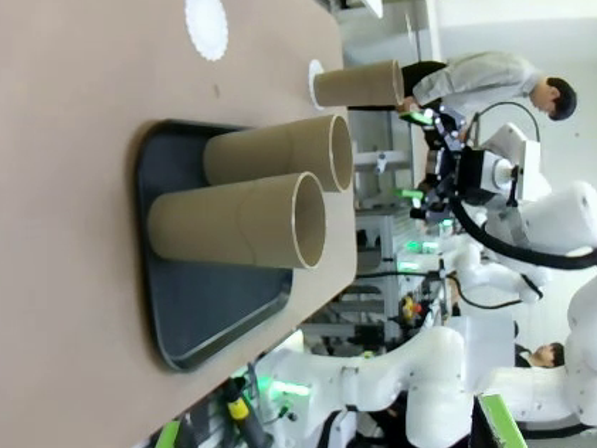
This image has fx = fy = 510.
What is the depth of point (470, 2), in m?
3.537
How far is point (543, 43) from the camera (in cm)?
371.9
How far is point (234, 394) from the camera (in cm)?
85.5
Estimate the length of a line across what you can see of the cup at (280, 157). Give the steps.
Physical span ≈ 16.9 cm
Endpoints: (205, 164), (350, 151)
Span in pixels = √((350 - 205)² + (164 - 151)²) = 146 px
